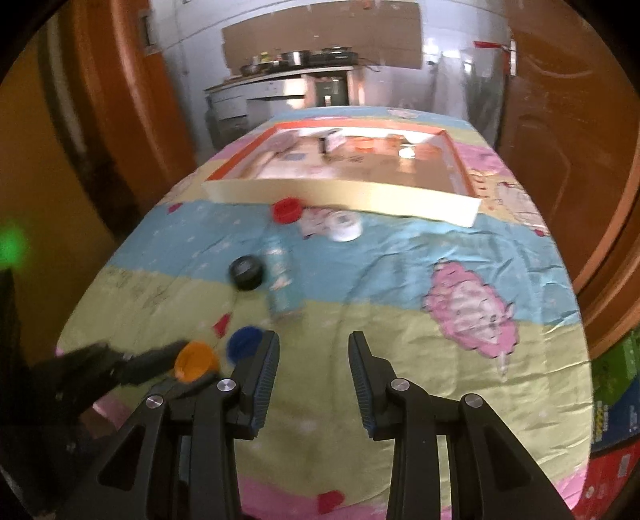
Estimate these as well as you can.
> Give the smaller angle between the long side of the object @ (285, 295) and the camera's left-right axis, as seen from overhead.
Approx. 76 deg
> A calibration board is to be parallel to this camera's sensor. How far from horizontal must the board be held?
Approx. 43 deg
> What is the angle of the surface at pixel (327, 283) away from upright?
Approx. 90 deg
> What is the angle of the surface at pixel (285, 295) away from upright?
Approx. 86 deg
